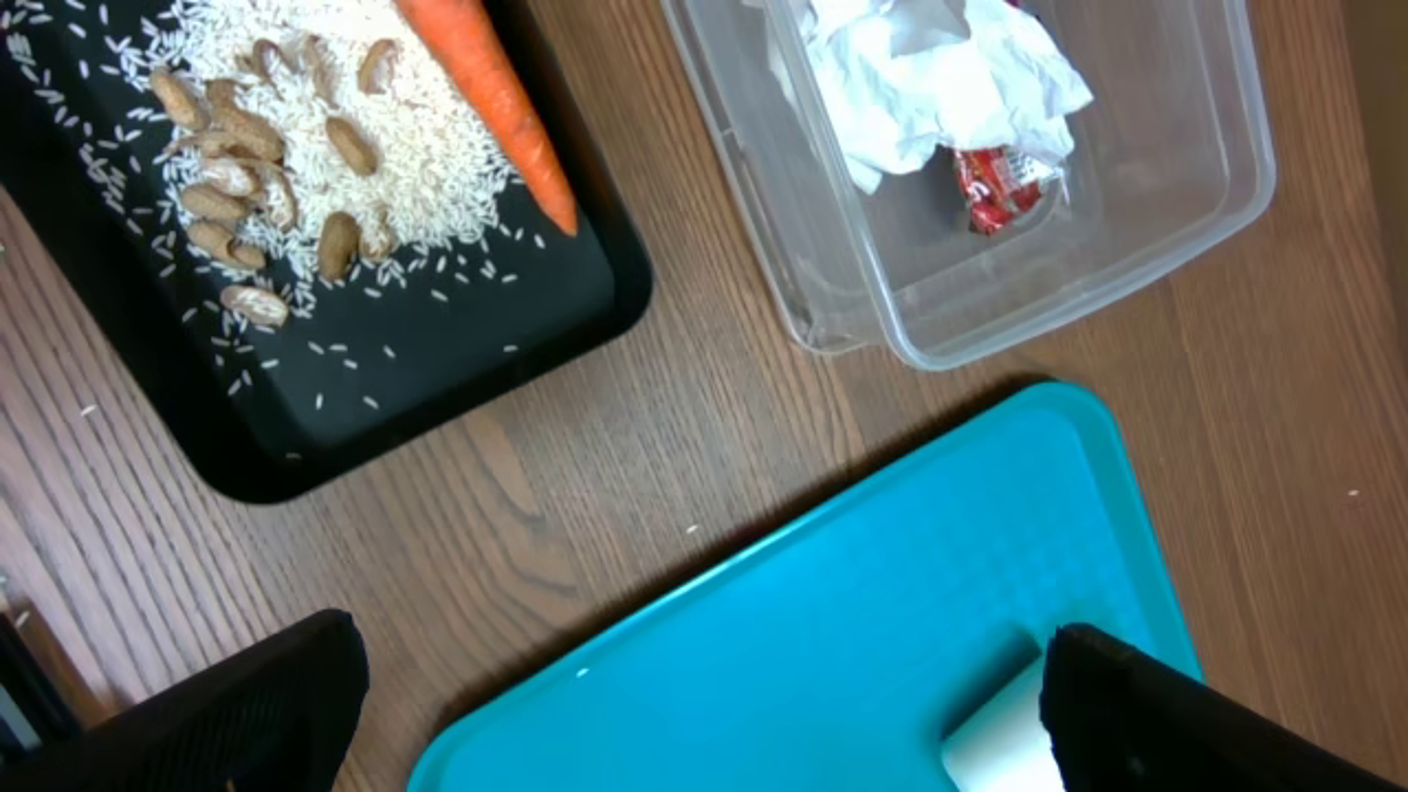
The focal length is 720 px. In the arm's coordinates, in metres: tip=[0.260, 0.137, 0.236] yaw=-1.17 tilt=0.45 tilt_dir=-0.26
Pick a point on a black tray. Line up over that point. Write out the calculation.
Black tray: at (480, 342)
Spot straight below the gripper: (554, 415)
Gap right in the picture ≈ -0.033 m
Gap up in the picture ≈ 0.033 m
Picture right, in the arm's axes = (cos(yaw), sin(yaw)) = (cos(-1.17), sin(-1.17)) = (0.390, -0.921)
Picture up, in the arm's axes = (-sin(yaw), cos(yaw)) = (0.921, 0.390)
Move = gap right · picture right + gap up · picture up = -0.033 · (0.390, -0.921) + 0.033 · (0.921, 0.390) = (0.018, 0.043) m
Goal = tip + move = (0.260, 0.137) + (0.018, 0.043) = (0.278, 0.180) m
Length of the move = √(0.018² + 0.043²) = 0.047 m
Already lined up (within 0.02 m)? 0.047 ≥ 0.02, so no
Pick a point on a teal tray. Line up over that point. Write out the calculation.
Teal tray: at (795, 678)
Spot straight below the gripper: (554, 415)
Gap right in the picture ≈ 0.122 m
Gap up in the picture ≈ -0.144 m
Picture right, in the arm's axes = (cos(yaw), sin(yaw)) = (cos(-1.17), sin(-1.17)) = (0.390, -0.921)
Picture up, in the arm's axes = (-sin(yaw), cos(yaw)) = (0.921, 0.390)
Move = gap right · picture right + gap up · picture up = 0.122 · (0.390, -0.921) + (-0.144) · (0.921, 0.390) = (-0.085, -0.169) m
Goal = tip + move = (0.260, 0.137) + (-0.085, -0.169) = (0.175, -0.032) m
Length of the move = √((-0.085)² + (-0.169)²) = 0.189 m
Already lined up (within 0.02 m)? 0.189 ≥ 0.02, so no
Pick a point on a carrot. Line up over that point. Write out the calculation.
Carrot: at (456, 34)
Spot straight below the gripper: (554, 415)
Gap right in the picture ≈ -0.038 m
Gap up in the picture ≈ 0.152 m
Picture right, in the arm's axes = (cos(yaw), sin(yaw)) = (cos(-1.17), sin(-1.17)) = (0.390, -0.921)
Picture up, in the arm's axes = (-sin(yaw), cos(yaw)) = (0.921, 0.390)
Move = gap right · picture right + gap up · picture up = -0.038 · (0.390, -0.921) + 0.152 · (0.921, 0.390) = (0.125, 0.094) m
Goal = tip + move = (0.260, 0.137) + (0.125, 0.094) = (0.385, 0.231) m
Length of the move = √(0.125² + 0.094²) = 0.156 m
Already lined up (within 0.02 m)? 0.156 ≥ 0.02, so no
